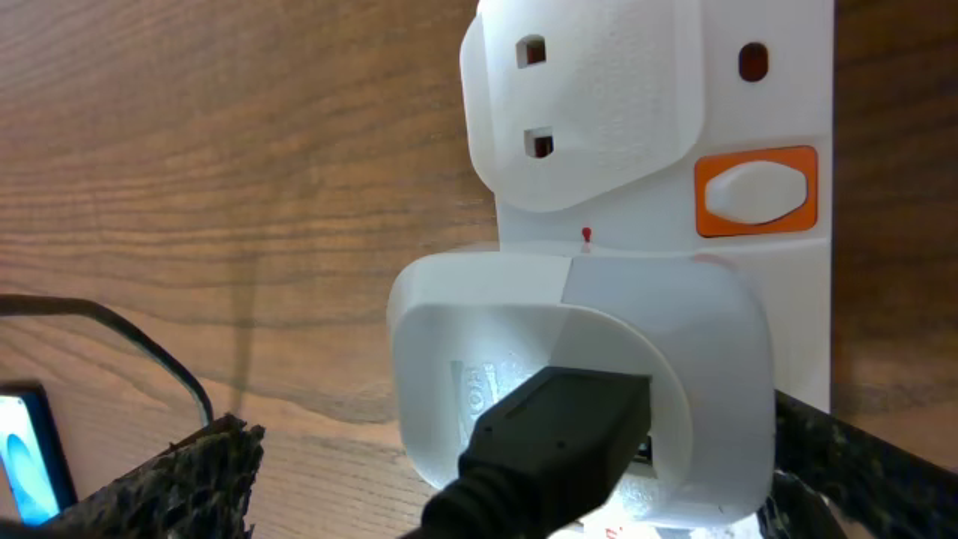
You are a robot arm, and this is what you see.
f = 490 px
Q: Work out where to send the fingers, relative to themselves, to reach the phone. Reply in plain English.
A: That's 28.0 centimetres to the left, 16.1 centimetres down and 15.5 centimetres forward.
